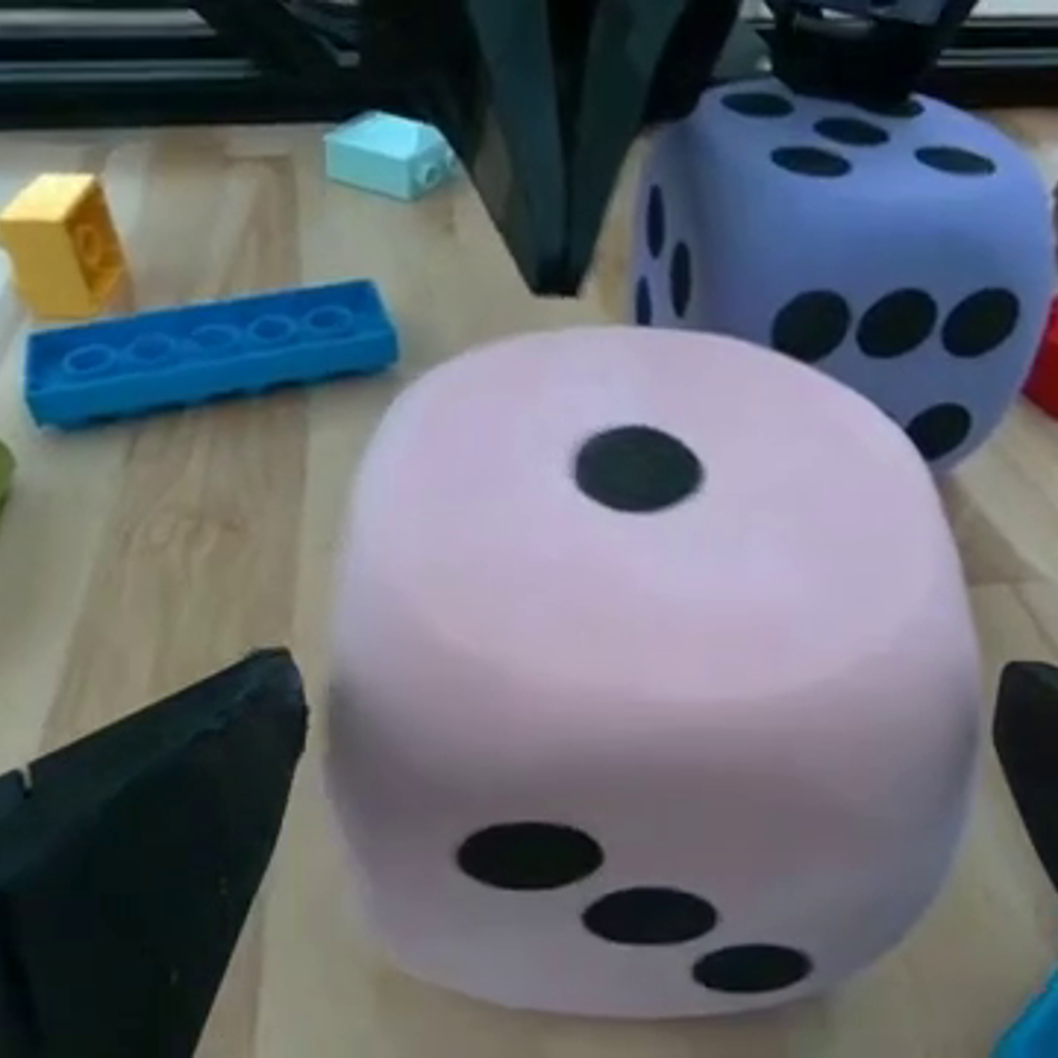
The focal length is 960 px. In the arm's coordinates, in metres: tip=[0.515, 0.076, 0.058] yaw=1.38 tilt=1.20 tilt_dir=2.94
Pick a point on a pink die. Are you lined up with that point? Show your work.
Pink die: pixel (653, 709)
Going straight down, the gripper lands at: (658, 695)
Error right in the image ≈ -0.001 m
Error up in the image ≈ -0.008 m
Image right, in the arm's axes = (cos(yaw), sin(yaw)) = (cos(1.38), sin(1.38)) = (0.190, 0.982)
Image up, in the arm's axes = (-sin(yaw), cos(yaw)) = (-0.982, 0.190)
Move = error right · image right + error up · image up = -0.001 · (0.190, 0.982) + (-0.008) · (-0.982, 0.190) = (0.008, -0.003) m
New position = tip + move = (0.515, 0.076) + (0.008, -0.003) = (0.523, 0.073) m
Distance to move = √(0.008² + (-0.003)²) = 0.009 m
Lined up (within 0.02 m)? 0.009 < 0.02, so yes
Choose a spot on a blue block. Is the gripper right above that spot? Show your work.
Blue block: pixel (157, 362)
Going straight down, the gripper lands at: (658, 695)
Error right in the image ≈ -0.119 m
Error up in the image ≈ 0.151 m
Image right, in the arm's axes = (cos(yaw), sin(yaw)) = (cos(1.38), sin(1.38)) = (0.190, 0.982)
Image up, in the arm's axes = (-sin(yaw), cos(yaw)) = (-0.982, 0.190)
Move = error right · image right + error up · image up = -0.119 · (0.190, 0.982) + 0.151 · (-0.982, 0.190) = (-0.171, -0.088) m
New position = tip + move = (0.515, 0.076) + (-0.171, -0.088) = (0.344, -0.012) m
Distance to move = √((-0.171)² + (-0.088)²) = 0.192 m
Lined up (within 0.02 m)? 0.192 ≥ 0.02, so no
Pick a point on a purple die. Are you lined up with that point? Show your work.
Purple die: pixel (841, 221)
Going straight down, the gripper lands at: (658, 695)
Error right in the image ≈ 0.039 m
Error up in the image ≈ 0.097 m
Image right, in the arm's axes = (cos(yaw), sin(yaw)) = (cos(1.38), sin(1.38)) = (0.190, 0.982)
Image up, in the arm's axes = (-sin(yaw), cos(yaw)) = (-0.982, 0.190)
Move = error right · image right + error up · image up = 0.039 · (0.190, 0.982) + 0.097 · (-0.982, 0.190) = (-0.088, 0.057) m
New position = tip + move = (0.515, 0.076) + (-0.088, 0.057) = (0.427, 0.133) m
Distance to move = √((-0.088)² + 0.057²) = 0.105 m
Lined up (within 0.02 m)? 0.105 ≥ 0.02, so no
